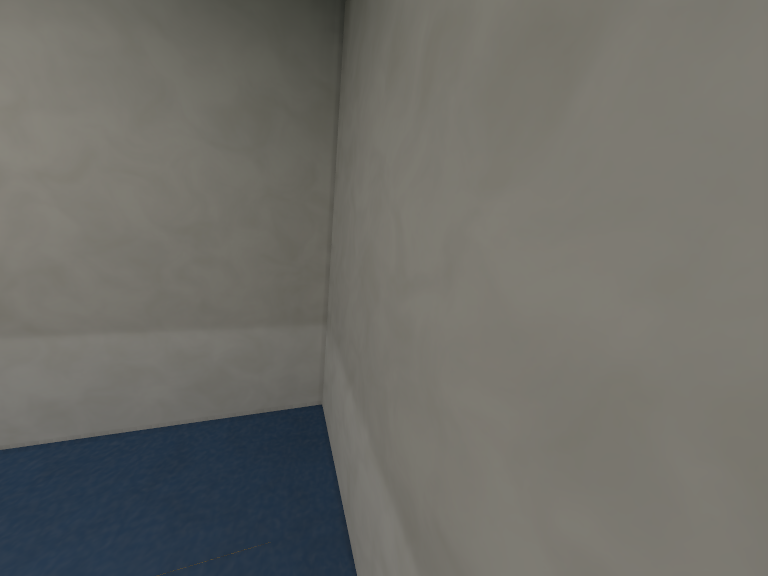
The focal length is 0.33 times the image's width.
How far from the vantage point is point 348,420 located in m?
2.108

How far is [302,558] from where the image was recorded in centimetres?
191.4

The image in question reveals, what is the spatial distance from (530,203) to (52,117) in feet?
10.182

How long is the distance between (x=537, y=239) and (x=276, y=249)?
8.253 feet

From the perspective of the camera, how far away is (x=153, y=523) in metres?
2.014

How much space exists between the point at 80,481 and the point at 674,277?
3738 millimetres

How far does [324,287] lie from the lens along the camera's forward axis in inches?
116.10

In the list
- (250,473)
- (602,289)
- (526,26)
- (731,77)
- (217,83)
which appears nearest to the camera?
(731,77)

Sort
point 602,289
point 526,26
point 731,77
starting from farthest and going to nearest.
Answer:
point 526,26 → point 602,289 → point 731,77

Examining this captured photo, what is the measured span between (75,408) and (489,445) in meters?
3.614

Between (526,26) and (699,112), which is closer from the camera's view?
(699,112)

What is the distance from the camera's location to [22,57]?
70.95 inches

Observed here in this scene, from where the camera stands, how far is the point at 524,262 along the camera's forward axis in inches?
23.68

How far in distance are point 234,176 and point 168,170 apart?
0.471 metres

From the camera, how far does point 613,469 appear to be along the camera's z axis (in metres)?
0.440

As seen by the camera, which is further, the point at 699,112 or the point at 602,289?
the point at 602,289

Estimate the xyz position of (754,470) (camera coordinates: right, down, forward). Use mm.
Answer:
(414, 204, 310)

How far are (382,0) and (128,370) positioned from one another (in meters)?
3.445

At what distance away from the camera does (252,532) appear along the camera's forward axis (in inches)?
79.84

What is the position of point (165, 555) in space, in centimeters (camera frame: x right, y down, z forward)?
(-145.7, 178.4, 184.9)

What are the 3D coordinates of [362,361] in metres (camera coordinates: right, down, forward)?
(-0.137, 0.467, 1.763)

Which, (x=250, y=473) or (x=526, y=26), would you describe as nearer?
(x=526, y=26)

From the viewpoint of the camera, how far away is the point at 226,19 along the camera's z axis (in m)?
2.073
